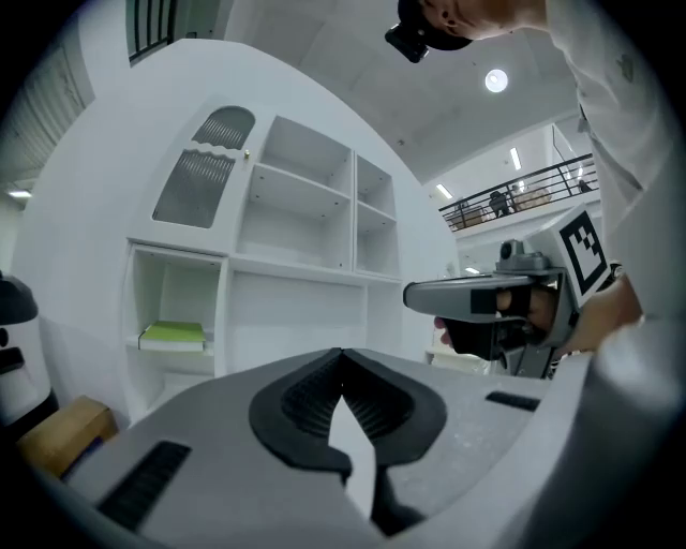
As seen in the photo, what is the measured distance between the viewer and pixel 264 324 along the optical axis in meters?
0.59

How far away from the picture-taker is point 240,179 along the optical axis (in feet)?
1.27

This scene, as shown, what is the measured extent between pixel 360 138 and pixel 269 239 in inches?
43.96

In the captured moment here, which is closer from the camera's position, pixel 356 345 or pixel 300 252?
pixel 300 252

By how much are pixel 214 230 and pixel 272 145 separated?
56.7 cm

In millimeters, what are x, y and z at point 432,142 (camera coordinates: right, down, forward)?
(2320, -3409, 3193)

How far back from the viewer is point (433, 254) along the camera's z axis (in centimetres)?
140.8

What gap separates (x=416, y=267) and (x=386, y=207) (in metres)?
0.58

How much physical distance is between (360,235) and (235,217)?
0.65m

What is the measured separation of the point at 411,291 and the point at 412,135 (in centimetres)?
499.6

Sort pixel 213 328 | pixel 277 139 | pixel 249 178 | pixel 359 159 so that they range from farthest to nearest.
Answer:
pixel 359 159
pixel 277 139
pixel 213 328
pixel 249 178

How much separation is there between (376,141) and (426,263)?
118.3 cm

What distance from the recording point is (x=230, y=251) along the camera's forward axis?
0.37 metres

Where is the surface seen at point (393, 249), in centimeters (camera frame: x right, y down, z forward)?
(24.7, -11.7, 76.1)

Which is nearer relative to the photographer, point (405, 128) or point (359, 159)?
point (359, 159)

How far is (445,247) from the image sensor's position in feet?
5.37

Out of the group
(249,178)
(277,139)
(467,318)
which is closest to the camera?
(467,318)

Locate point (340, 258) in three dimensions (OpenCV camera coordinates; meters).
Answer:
(-0.010, -0.056, 0.630)

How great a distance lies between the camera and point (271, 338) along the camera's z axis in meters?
0.60

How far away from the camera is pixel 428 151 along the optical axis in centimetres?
339.3

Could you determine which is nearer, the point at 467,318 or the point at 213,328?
the point at 467,318

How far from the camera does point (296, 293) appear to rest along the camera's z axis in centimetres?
68.7

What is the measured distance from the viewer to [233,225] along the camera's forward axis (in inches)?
14.67
